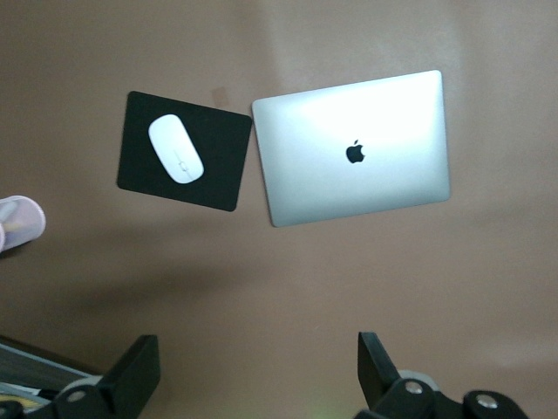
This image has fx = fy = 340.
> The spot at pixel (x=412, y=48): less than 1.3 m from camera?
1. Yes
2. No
1. Yes
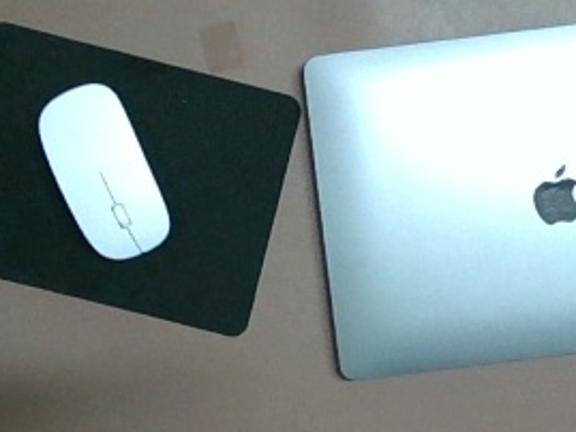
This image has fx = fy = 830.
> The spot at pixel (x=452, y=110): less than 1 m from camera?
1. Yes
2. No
1. Yes
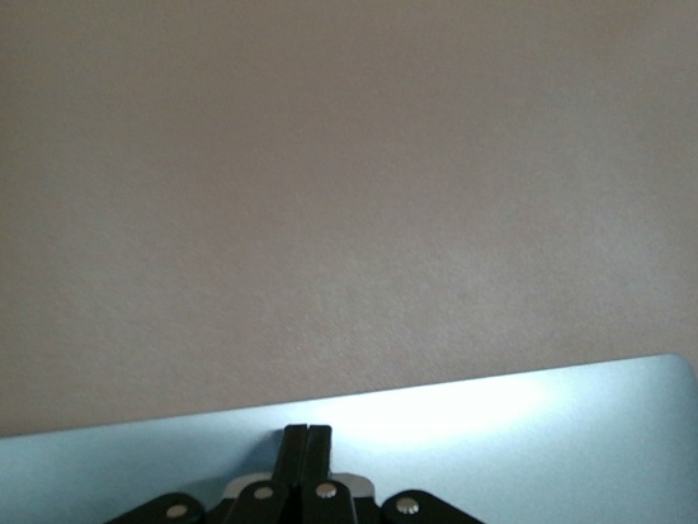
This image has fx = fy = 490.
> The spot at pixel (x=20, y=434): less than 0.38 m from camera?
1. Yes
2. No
1. Yes
